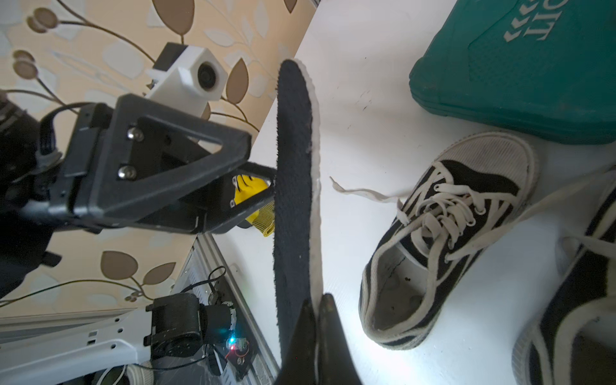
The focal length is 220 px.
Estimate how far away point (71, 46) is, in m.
0.411
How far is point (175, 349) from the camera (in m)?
0.366
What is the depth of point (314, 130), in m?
0.090
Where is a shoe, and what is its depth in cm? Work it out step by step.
Position in the image: (471, 193)
Endpoints: (365, 333), (515, 136)
Size in pixels = √((515 - 365)² + (333 - 136)²) = 248 px
Physical size ≈ 22.9 cm
Distance = focal length · physical size / size in pixels = 220 · 22.9 / 248 = 20.3 cm
